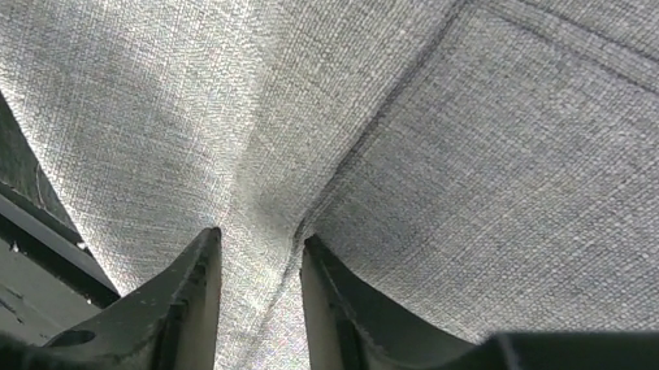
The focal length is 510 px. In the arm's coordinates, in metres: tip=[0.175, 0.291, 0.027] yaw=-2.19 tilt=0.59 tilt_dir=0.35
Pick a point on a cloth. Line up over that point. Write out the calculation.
Cloth: at (403, 62)
Where the gripper would land: (263, 238)
Offset right in the image ≈ 0.033 m
Offset up in the image ≈ 0.058 m
Image right, in the arm's axes = (cos(yaw), sin(yaw)) = (cos(-2.19), sin(-2.19)) = (-0.580, -0.814)
Image up, in the arm's axes = (-sin(yaw), cos(yaw)) = (0.814, -0.580)
Move = offset right × image right + offset up × image up = 0.033 × (-0.580, -0.814) + 0.058 × (0.814, -0.580) = (0.028, -0.061) m
New position = tip + move = (0.175, 0.291) + (0.028, -0.061) = (0.203, 0.230) m
Length of the move = √(0.028² + (-0.061)²) = 0.067 m
Already lined up (within 0.02 m)? 0.067 ≥ 0.02, so no
